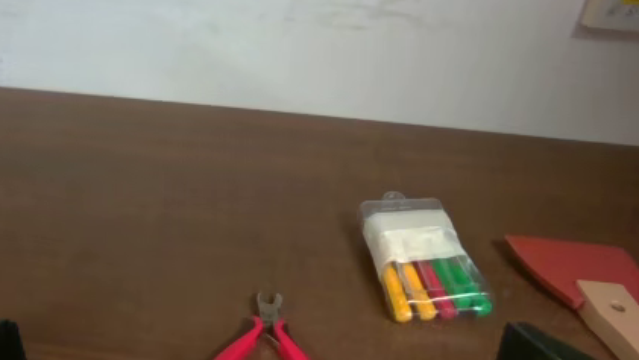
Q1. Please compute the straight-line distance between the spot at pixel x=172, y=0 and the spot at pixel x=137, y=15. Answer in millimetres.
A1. 47

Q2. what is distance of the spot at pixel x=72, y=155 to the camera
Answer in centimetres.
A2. 46.5

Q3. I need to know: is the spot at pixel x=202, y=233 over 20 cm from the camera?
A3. Yes.

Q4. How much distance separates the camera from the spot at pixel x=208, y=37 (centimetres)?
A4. 58.0

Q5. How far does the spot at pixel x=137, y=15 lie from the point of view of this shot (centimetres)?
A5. 55.9

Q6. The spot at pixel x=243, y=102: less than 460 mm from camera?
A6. No.

